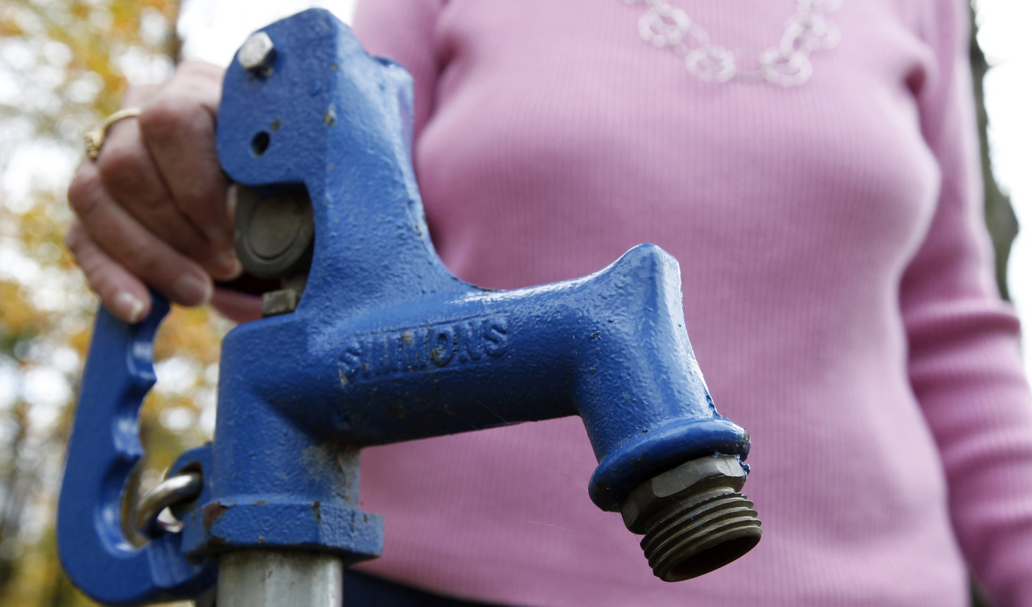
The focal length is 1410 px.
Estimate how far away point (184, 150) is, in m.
0.435
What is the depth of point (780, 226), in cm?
50.3
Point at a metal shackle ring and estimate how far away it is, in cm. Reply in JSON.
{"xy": [165, 499], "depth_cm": 39.8}
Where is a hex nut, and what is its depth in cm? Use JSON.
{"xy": [680, 487], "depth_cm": 31.4}
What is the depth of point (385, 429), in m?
0.370
